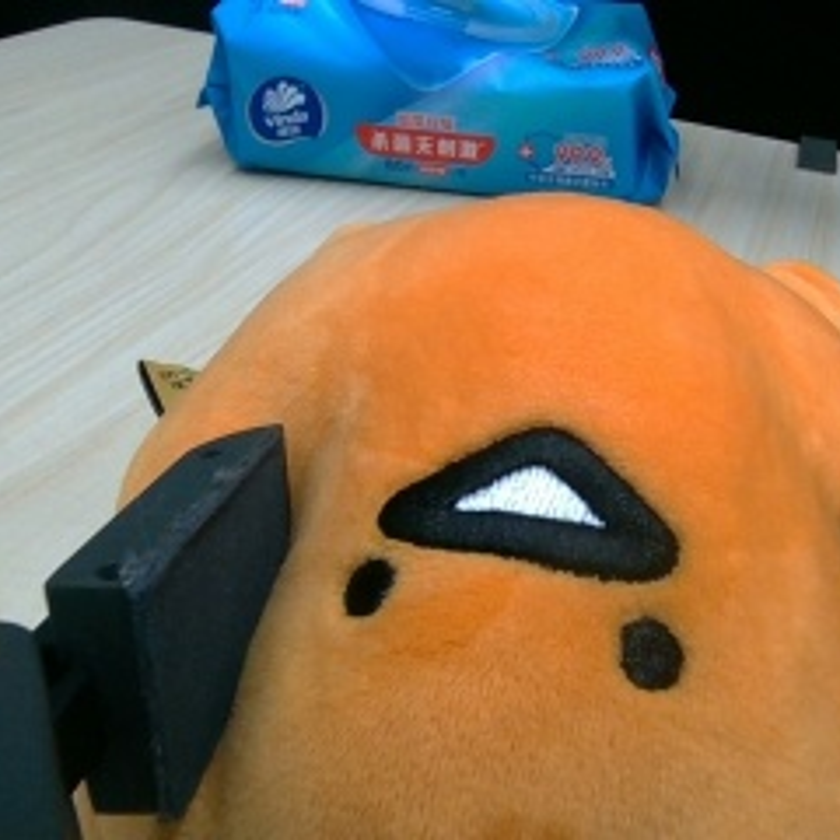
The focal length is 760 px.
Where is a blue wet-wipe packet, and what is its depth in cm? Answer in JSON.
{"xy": [484, 96], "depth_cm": 31.5}
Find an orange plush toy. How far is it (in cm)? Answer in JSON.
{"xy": [579, 652], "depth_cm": 7.7}
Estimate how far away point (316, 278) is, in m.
0.104
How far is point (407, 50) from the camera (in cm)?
31.5
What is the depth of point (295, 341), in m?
0.098
